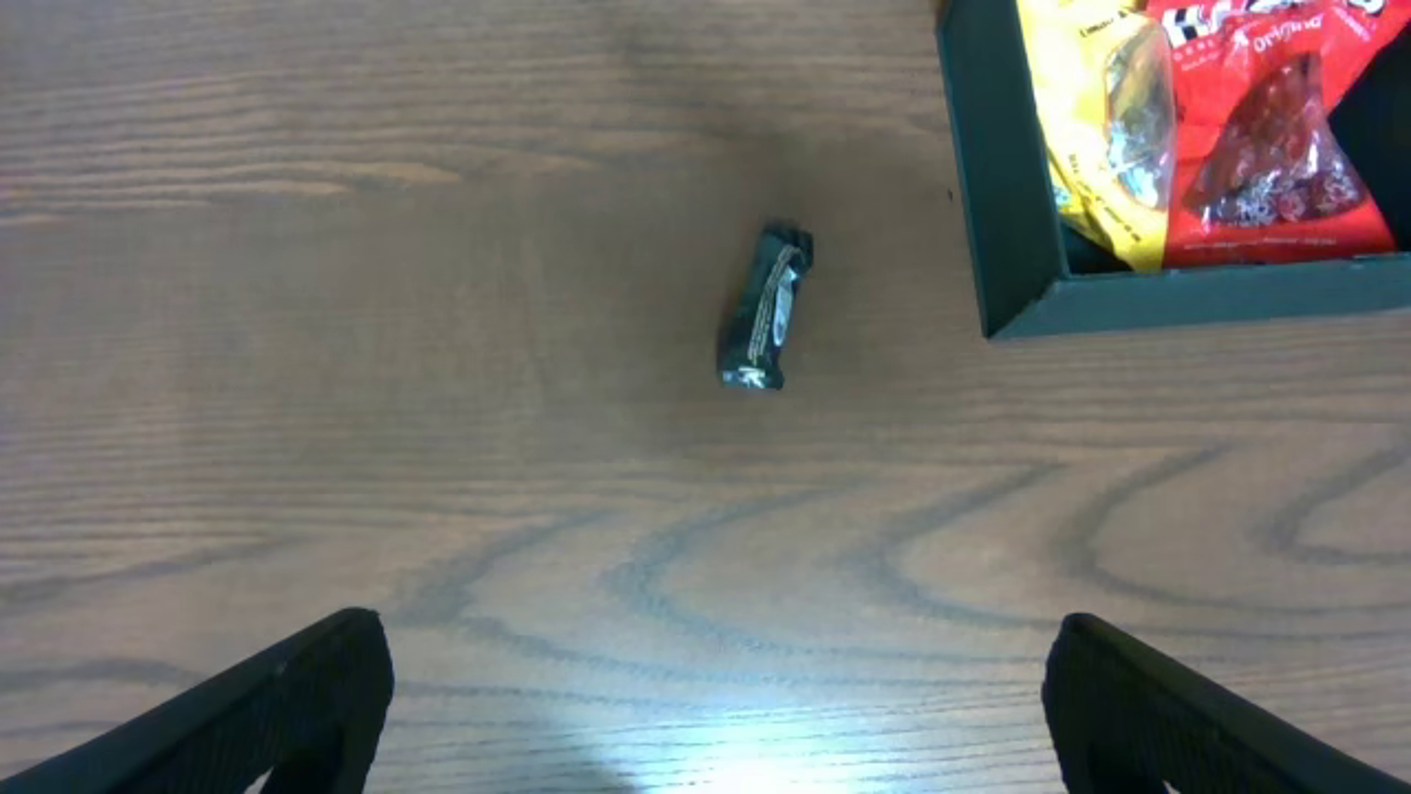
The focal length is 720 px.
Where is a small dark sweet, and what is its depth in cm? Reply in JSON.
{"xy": [752, 340], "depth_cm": 33.4}
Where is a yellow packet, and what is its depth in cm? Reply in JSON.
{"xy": [1099, 51], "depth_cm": 31.3}
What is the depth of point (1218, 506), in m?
0.335
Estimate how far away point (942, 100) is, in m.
0.382
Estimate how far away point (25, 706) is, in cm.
32.8
